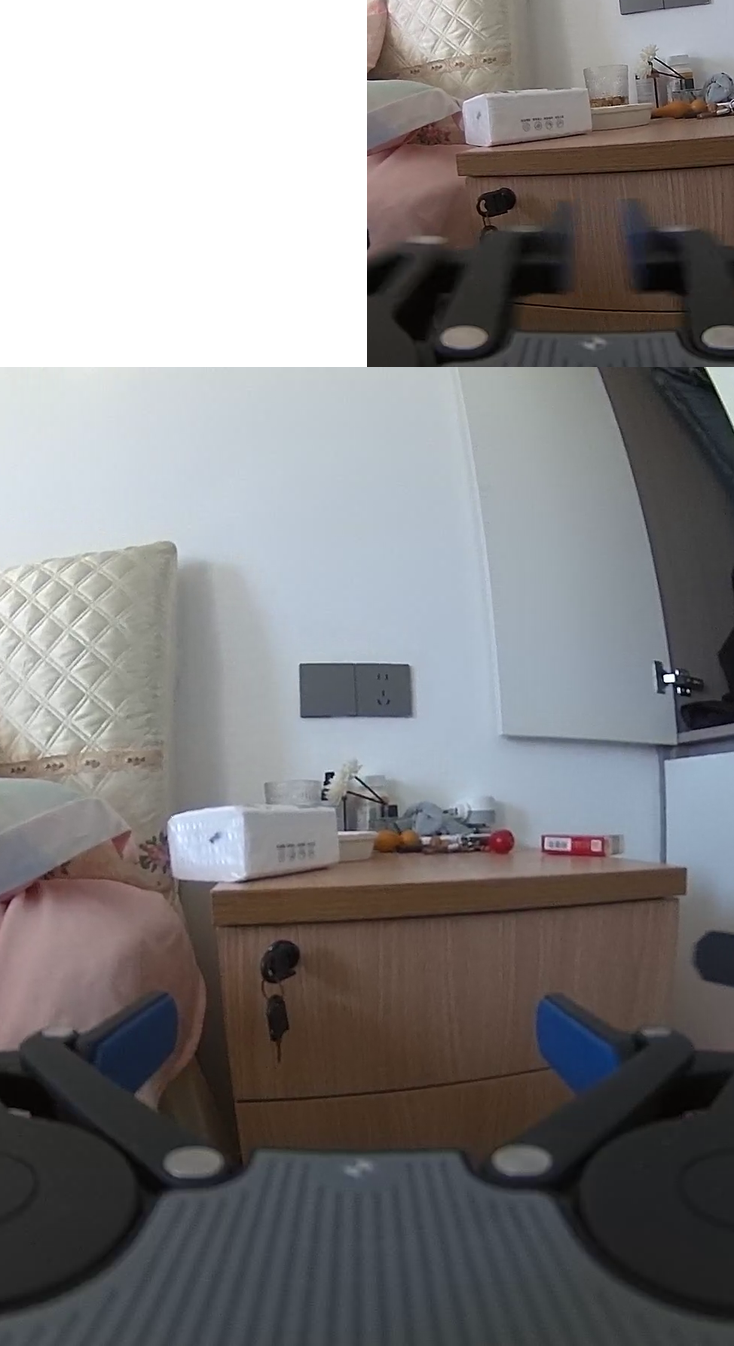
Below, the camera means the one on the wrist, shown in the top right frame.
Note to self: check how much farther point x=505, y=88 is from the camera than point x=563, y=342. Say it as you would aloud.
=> Seven hundred forty-seven millimetres.
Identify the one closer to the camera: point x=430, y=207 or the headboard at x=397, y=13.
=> Point x=430, y=207.
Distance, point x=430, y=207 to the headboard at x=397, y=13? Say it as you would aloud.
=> Five hundred eighteen millimetres.
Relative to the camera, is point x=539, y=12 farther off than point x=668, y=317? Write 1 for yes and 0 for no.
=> 1
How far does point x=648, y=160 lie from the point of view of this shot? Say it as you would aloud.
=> Three hundred eighty millimetres.
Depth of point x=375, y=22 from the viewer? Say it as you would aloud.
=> Eight hundred fifty-one millimetres.
